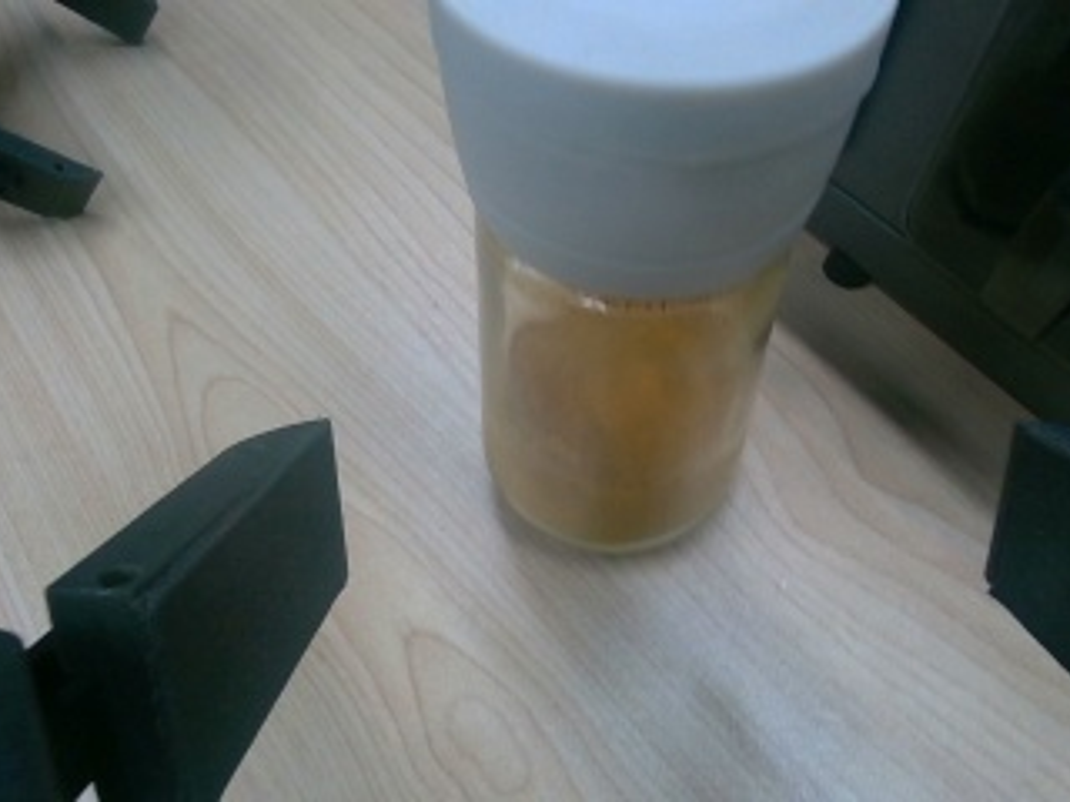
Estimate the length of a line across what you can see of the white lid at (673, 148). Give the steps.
True size: about 4.6 cm
Endpoints: (459, 148), (837, 148)
Size in pixels = 837 - 459 = 378 px
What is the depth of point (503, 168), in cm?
8.7
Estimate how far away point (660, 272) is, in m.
0.093
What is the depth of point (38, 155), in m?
0.207
